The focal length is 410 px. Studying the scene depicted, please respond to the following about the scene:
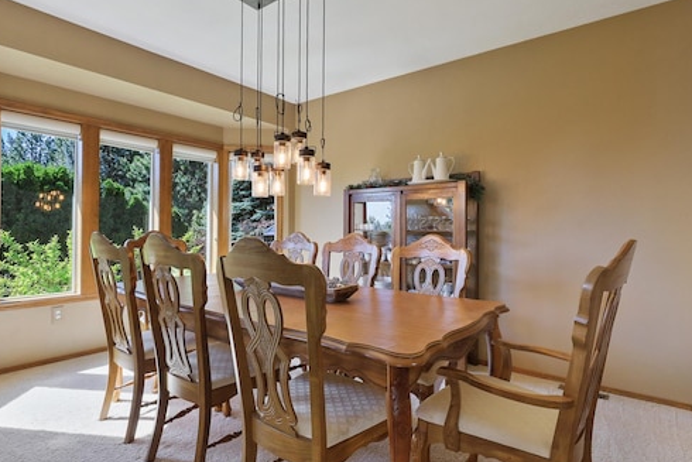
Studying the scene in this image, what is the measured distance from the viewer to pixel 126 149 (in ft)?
12.7

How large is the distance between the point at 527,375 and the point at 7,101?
4580 millimetres

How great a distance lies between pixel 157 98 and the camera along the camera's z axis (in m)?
3.66

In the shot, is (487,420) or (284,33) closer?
(487,420)

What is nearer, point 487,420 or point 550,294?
point 487,420

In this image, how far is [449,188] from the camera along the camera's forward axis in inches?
134

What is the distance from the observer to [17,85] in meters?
3.10

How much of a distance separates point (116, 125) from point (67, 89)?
0.46m

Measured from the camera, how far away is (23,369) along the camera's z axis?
3.06 metres

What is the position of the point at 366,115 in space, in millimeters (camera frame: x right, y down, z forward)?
(199, -1202, 4363)

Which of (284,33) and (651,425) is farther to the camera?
(284,33)

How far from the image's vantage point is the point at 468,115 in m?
3.71

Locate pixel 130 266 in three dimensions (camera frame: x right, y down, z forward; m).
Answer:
(-1.04, 0.17, 1.93)

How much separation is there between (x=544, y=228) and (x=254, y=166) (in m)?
2.27

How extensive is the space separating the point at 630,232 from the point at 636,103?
0.88 metres

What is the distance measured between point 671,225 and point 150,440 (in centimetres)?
345

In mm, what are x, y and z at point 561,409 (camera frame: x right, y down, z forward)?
(628, 524, 1258)

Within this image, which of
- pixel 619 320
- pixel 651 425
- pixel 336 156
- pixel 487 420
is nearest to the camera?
pixel 487 420

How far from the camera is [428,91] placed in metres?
3.94

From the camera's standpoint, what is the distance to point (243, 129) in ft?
15.2

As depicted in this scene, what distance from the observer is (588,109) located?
317 centimetres

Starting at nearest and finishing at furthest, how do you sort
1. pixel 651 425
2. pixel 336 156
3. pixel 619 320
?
pixel 651 425
pixel 619 320
pixel 336 156

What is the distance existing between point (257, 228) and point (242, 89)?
5.08 feet
